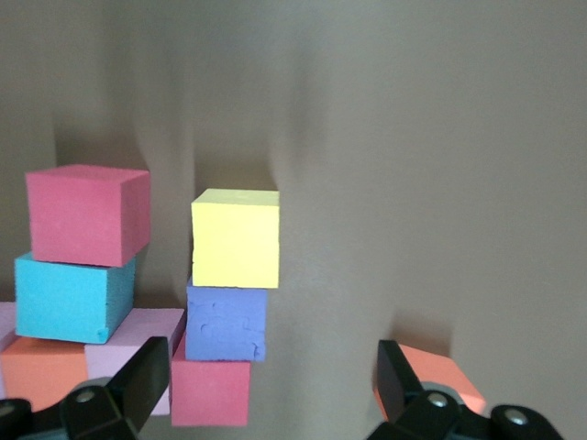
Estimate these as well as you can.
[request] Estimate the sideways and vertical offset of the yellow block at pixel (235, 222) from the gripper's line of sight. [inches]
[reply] The move is 1.1 in left and 2.3 in up.
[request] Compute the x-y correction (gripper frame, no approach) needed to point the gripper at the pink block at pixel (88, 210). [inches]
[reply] Move 5.0 in left and 2.6 in up to align with the pink block at pixel (88, 210).
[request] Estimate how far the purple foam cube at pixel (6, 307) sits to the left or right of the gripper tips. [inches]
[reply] It's 9.1 in left.
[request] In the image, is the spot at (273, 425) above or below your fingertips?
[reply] The spot at (273, 425) appears below the fingertips in the image.
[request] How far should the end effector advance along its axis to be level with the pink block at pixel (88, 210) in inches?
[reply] Roughly 2.9 in ahead of the tips.
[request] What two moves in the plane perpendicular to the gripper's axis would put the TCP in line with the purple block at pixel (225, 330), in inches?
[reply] In the gripper frame, pointing the fingers straight at the purple block at pixel (225, 330) calls for a shift of 1.7 in left and 1.1 in down.
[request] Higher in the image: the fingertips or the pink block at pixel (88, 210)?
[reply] In the image, the pink block at pixel (88, 210) appears higher than the fingertips.
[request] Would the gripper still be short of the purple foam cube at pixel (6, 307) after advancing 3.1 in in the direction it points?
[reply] yes
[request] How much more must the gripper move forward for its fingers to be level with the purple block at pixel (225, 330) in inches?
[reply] About 4.0 in along the axis.
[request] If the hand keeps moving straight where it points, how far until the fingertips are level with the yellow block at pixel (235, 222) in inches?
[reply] It's 2.8 in.
